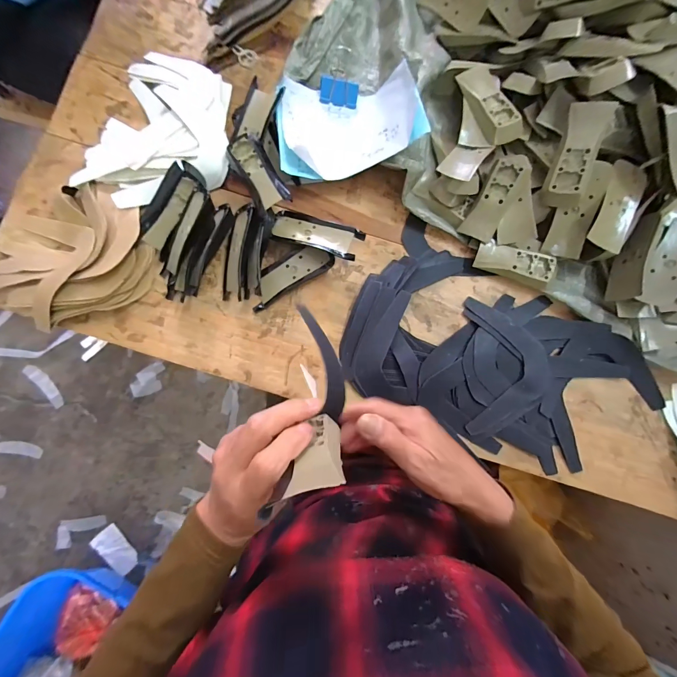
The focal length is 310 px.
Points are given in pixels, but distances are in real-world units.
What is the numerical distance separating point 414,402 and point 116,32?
0.645 m

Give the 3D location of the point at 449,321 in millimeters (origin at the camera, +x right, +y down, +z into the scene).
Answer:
(145, -22, 409)

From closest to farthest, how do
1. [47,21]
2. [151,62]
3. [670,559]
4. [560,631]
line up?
[560,631] < [151,62] < [47,21] < [670,559]

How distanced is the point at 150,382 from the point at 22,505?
54.0 centimetres

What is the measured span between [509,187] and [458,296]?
14.3cm

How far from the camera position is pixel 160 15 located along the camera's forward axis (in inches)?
17.21

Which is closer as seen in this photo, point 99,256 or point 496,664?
point 496,664

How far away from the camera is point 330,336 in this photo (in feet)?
1.322

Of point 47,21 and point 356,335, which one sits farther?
point 47,21

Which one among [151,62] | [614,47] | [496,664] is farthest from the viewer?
[151,62]

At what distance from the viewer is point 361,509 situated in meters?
0.341

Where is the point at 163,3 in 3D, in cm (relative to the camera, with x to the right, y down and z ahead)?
(-24.5, -46.8, 43.7)

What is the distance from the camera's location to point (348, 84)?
41.3 centimetres

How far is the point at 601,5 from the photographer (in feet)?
1.203

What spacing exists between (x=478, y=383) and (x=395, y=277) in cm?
16.9

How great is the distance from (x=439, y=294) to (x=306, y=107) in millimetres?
302

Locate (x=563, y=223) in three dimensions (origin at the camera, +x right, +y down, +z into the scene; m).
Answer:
(0.279, -0.142, 0.388)

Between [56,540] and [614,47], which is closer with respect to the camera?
[614,47]

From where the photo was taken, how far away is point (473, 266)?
0.407m

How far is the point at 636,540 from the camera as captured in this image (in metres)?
0.822

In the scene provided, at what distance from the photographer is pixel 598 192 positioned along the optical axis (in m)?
0.367

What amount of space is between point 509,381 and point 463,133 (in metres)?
0.316

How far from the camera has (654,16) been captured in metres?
0.369
